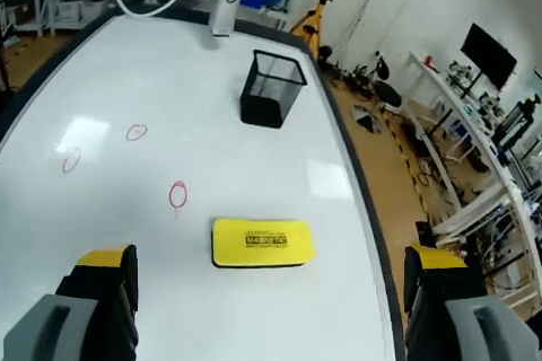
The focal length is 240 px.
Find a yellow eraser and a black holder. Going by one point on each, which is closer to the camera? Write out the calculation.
Yellow eraser: at (244, 243), depth ≈ 22.4 cm
Black holder: at (277, 78), depth ≈ 31.6 cm
Compare the depths: 22.4 < 31.6
Closer: yellow eraser
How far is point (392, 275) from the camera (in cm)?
27.8
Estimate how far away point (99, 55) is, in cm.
37.1
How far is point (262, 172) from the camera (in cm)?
32.6
